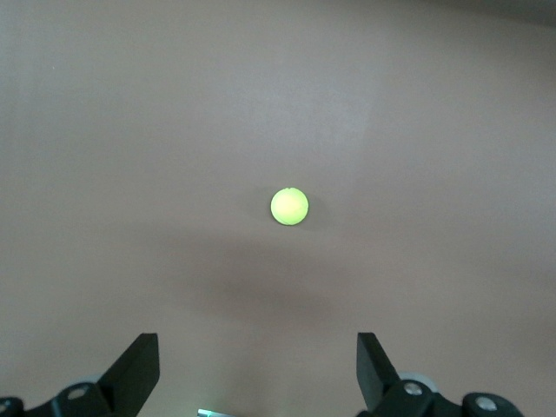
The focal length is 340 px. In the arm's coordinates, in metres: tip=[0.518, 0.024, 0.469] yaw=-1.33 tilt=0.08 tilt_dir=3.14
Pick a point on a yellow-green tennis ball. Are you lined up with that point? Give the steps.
Yellow-green tennis ball: at (290, 203)
Spot straight below the gripper: (279, 208)
Offset right in the picture ≈ 0.019 m
Offset up in the picture ≈ 0.008 m
Picture right, in the arm's axes = (cos(yaw), sin(yaw)) = (cos(-1.33), sin(-1.33)) = (0.238, -0.971)
Picture up, in the arm's axes = (-sin(yaw), cos(yaw)) = (0.971, 0.238)
Move = offset right × picture right + offset up × picture up = 0.019 × (0.238, -0.971) + 0.008 × (0.971, 0.238) = (0.012, -0.017) m
New position = tip + move = (0.518, 0.024) + (0.012, -0.017) = (0.530, 0.007) m
Length of the move = √(0.012² + (-0.017)²) = 0.021 m
Lined up (within 0.02 m)? 0.021 ≥ 0.02, so no
